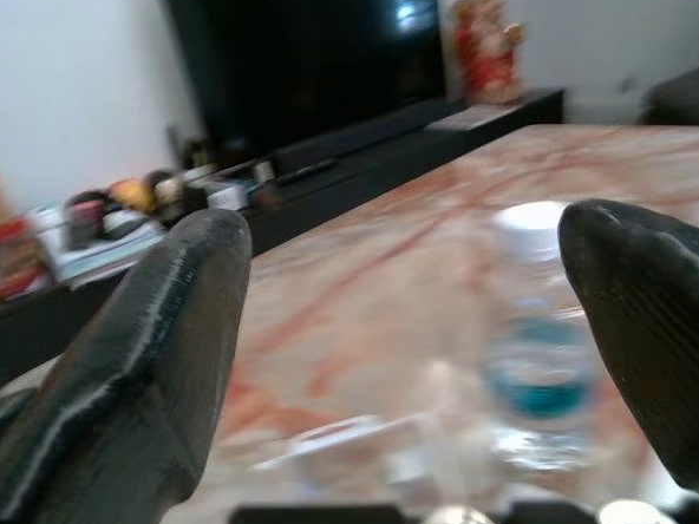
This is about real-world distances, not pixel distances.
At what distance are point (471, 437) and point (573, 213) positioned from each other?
0.196 meters

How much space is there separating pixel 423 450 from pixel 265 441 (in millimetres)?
97

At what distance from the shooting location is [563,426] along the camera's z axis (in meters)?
0.228

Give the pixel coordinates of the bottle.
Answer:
(541, 339)

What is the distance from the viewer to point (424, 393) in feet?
0.986

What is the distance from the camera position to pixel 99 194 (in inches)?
43.54

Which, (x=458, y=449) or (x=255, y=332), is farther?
(x=255, y=332)

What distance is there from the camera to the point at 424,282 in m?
0.432

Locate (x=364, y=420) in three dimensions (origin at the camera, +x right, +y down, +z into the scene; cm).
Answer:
(0.8, 9.5, 28.7)

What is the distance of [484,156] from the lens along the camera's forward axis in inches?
30.16

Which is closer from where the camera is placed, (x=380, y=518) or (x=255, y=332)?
(x=380, y=518)

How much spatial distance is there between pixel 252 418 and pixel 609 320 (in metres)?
0.271

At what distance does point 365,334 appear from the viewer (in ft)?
1.238

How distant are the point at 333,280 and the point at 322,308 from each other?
0.052 metres

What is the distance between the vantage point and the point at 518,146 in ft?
2.546

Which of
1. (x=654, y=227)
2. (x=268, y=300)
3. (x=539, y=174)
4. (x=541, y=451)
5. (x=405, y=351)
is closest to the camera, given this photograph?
(x=654, y=227)

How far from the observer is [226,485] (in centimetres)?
26.4

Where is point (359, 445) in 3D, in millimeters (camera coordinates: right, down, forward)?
(5, 103, 269)
